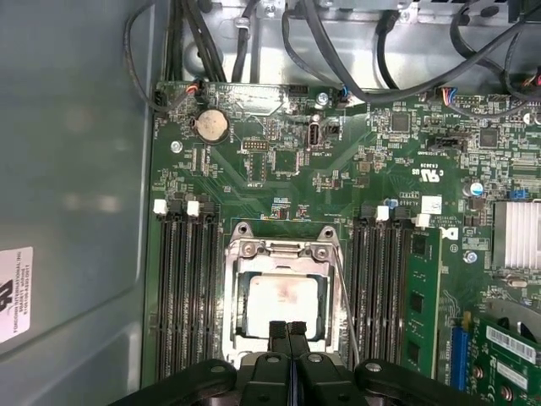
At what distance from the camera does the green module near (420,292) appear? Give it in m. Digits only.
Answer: 0.196
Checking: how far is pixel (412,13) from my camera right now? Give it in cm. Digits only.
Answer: 23.1
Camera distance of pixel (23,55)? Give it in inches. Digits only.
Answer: 4.3
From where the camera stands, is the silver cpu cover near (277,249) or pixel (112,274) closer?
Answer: pixel (112,274)
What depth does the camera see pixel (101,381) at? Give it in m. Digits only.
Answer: 0.178
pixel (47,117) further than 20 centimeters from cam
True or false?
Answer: False.
